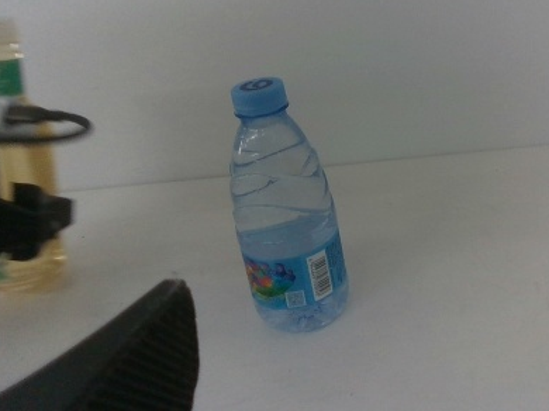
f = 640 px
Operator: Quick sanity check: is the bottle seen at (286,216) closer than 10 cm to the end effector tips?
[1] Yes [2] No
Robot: [2] No
